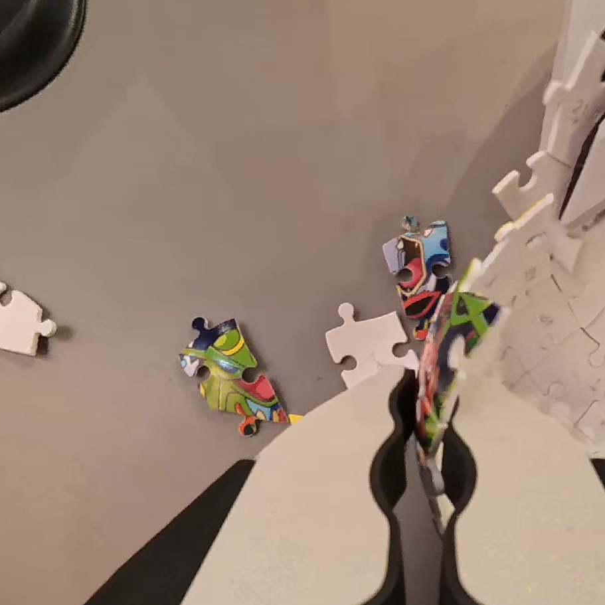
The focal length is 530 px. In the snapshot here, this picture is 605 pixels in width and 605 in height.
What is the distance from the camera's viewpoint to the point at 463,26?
8.84 inches

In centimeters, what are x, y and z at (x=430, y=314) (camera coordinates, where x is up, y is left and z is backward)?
(-0.5, -4.6, -18.9)

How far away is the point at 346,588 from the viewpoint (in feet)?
0.215

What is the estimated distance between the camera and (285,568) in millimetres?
71

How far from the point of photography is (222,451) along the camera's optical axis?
190mm

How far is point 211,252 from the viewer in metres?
0.212

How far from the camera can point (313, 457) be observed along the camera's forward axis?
0.093m

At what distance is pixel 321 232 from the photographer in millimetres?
209

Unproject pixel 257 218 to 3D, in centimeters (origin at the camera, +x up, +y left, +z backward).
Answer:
(2.8, 1.4, -21.4)

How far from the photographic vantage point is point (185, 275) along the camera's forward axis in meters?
0.211

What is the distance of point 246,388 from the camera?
0.190m
